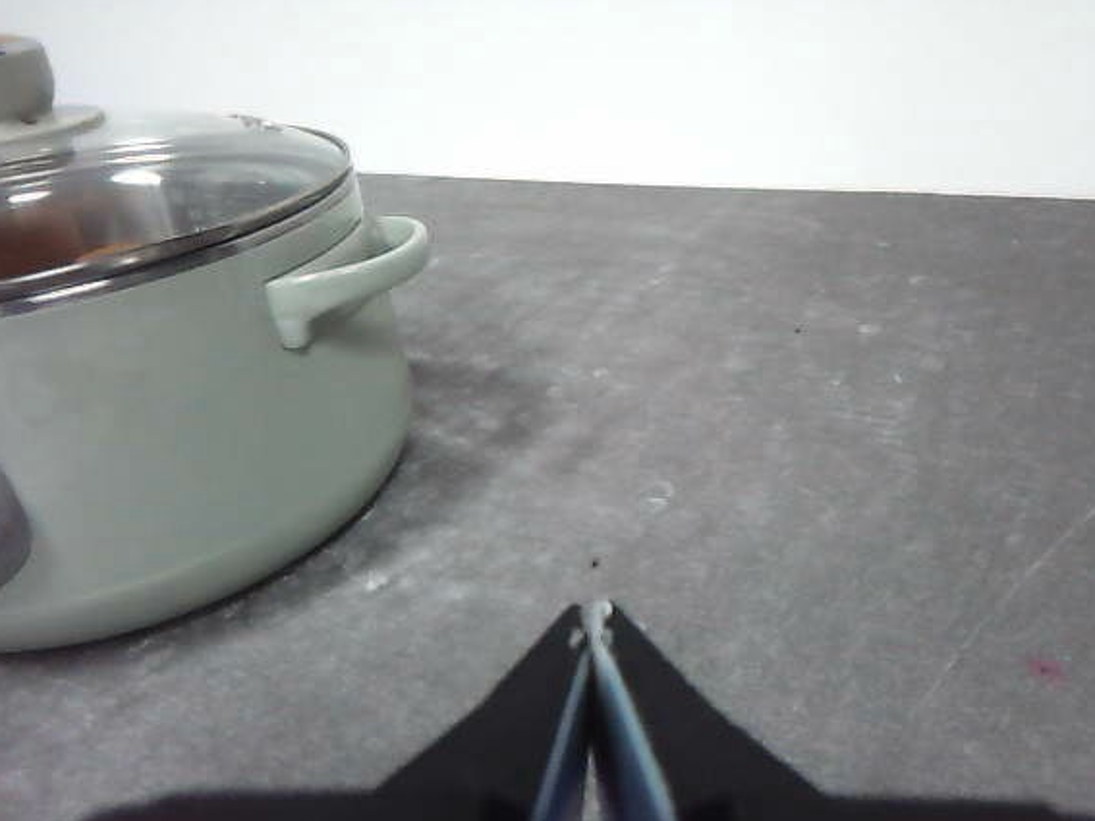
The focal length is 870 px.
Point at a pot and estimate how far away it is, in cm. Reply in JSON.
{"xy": [184, 396], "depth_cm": 27.9}
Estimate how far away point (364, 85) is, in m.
0.879
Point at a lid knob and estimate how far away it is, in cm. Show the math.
Pixel: (4, 74)
Edge pixels: (6, 35), (6, 120)
Apparent size = 120 - 35 = 85 px
Actual size ≈ 3.0 cm
Depth = focal length × actual size / apparent size = 870 × 3.0 / 85 = 30.7 cm
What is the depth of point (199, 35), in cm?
91.8
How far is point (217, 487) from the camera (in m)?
0.297
